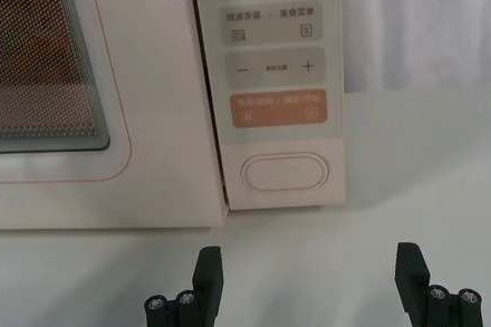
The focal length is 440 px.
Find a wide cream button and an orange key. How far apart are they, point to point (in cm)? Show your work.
Wide cream button: at (283, 174), depth ~ 29.3 cm
Orange key: at (277, 109), depth ~ 27.3 cm
Difference across the image ~ 4.3 cm
Depth difference = 29.3 - 27.3 = 2.0 cm
Straight-line distance = sqrt(difference across the image**2 + depth difference**2) = sqrt(4.3**2 + 2.0**2) = 4.7 cm
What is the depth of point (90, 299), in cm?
25.8
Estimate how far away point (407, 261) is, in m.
0.161
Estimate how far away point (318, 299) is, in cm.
25.0
